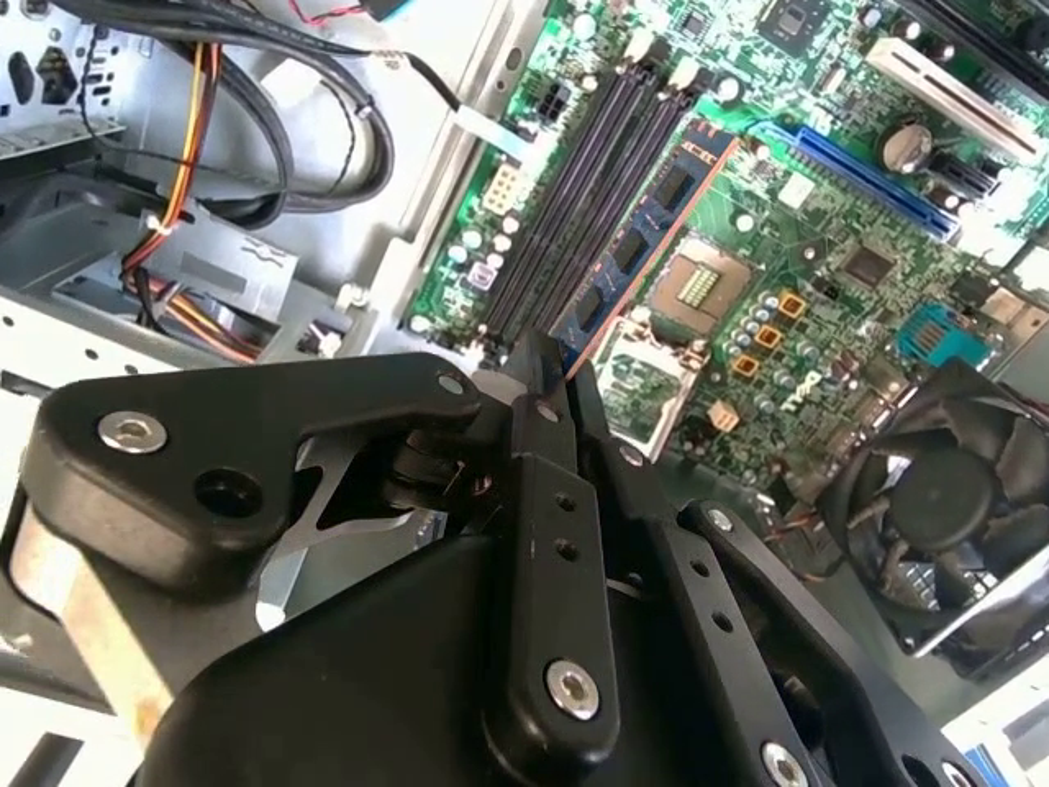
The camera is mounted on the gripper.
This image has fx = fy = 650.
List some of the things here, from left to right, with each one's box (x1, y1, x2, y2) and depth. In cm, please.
orange wire: [125, 44, 221, 272], 24.0 cm
orange wire: [151, 280, 261, 361], 29.5 cm
green motherboard: [406, 0, 1049, 500], 29.9 cm
black cooling fan: [821, 364, 1049, 677], 25.1 cm

